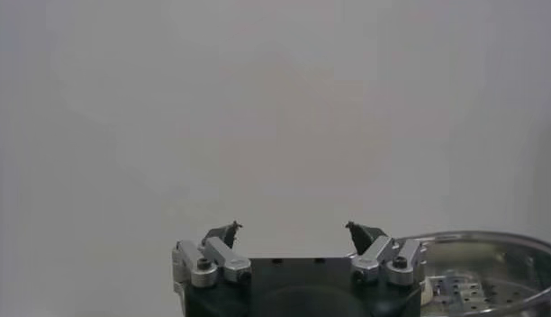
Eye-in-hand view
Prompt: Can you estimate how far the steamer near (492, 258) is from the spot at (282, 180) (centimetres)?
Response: Approximately 42.4 centimetres

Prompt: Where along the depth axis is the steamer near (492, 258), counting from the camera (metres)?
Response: Approximately 0.435 metres

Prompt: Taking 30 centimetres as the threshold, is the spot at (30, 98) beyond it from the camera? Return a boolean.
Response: True

